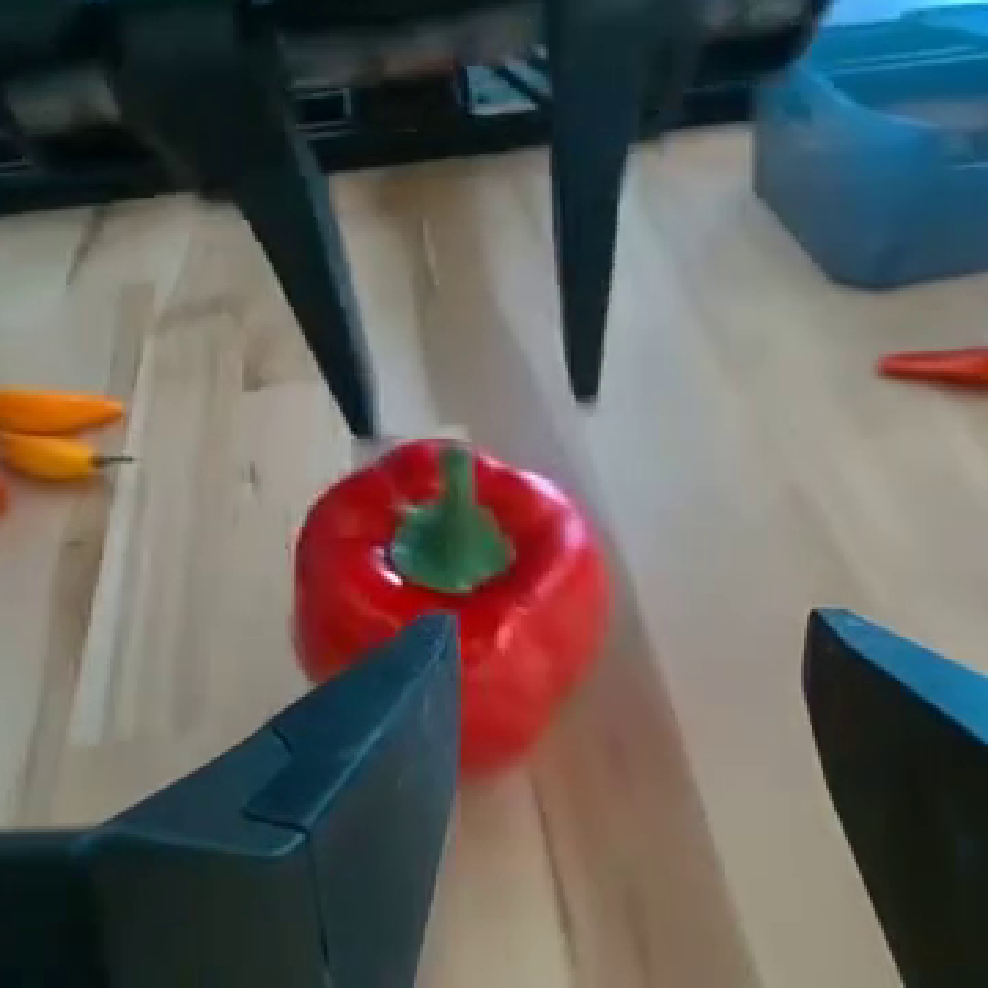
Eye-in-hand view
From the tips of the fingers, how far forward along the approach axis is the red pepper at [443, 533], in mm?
97 millimetres

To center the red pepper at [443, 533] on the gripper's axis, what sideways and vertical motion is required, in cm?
Left: 3.9 centimetres, down: 2.5 centimetres

